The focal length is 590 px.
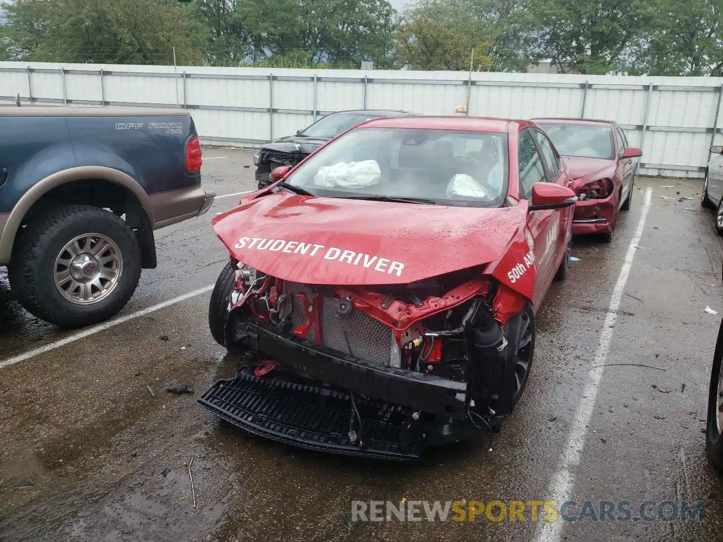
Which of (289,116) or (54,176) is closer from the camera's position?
(54,176)

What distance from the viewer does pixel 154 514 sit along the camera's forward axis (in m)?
2.57

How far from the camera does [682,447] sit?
10.5 feet

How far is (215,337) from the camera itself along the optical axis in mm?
3727

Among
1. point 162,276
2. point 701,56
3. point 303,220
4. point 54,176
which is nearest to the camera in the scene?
point 303,220

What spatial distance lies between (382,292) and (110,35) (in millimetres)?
36174

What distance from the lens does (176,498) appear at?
8.78ft

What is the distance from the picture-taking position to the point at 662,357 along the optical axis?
4.36 metres

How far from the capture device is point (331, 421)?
2.98 m

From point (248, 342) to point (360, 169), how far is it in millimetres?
1507

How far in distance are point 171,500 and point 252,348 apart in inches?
32.7

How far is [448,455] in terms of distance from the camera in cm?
308

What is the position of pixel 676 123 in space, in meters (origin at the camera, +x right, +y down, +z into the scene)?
(8.22, -3.84, 15.48)

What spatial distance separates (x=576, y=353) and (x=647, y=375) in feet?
1.65

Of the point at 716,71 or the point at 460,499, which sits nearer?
the point at 460,499

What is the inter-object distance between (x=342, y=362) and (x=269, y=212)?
45.7 inches

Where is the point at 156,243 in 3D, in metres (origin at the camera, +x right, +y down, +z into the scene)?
(-2.52, -0.34, 7.29)

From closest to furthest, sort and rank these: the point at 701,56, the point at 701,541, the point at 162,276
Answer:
the point at 701,541
the point at 162,276
the point at 701,56

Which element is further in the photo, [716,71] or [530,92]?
[716,71]

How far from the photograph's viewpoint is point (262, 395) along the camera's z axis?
3230 millimetres

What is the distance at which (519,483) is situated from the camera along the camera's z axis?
2.88 m

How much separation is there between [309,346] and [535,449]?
4.43 ft

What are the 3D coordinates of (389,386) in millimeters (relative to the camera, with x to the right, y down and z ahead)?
(126, 523, 2688)
